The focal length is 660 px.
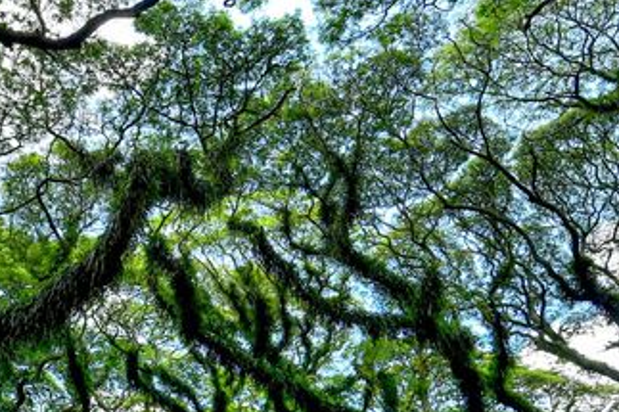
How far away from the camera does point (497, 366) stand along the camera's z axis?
11.6 m

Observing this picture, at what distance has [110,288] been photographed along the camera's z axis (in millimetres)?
9229

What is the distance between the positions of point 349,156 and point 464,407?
4644mm

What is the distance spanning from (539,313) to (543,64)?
15.3 feet

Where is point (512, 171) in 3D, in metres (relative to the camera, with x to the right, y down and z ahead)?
(3.58, -0.54, 13.38)

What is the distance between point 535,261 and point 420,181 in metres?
2.55

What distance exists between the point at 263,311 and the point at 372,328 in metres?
2.07

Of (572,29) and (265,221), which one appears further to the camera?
(265,221)

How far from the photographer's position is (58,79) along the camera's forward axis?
400 inches

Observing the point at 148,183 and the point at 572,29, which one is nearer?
the point at 148,183

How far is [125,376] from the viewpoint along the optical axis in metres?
13.8

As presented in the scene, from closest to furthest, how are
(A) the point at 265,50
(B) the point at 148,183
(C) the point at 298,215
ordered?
(B) the point at 148,183
(A) the point at 265,50
(C) the point at 298,215

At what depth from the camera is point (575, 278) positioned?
1299cm

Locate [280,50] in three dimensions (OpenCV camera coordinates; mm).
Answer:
(-521, -2315, 10569)

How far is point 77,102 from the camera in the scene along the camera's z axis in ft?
34.6

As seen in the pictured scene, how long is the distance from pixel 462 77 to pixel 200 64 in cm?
449

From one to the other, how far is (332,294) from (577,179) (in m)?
4.77

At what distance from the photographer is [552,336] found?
13.3 m

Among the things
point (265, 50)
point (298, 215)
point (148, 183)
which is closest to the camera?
point (148, 183)

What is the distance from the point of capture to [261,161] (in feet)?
40.6

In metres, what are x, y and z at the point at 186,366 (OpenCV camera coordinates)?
(-2.89, 3.80, 15.03)

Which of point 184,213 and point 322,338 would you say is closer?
point 184,213

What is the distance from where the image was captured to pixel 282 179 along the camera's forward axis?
41.5ft
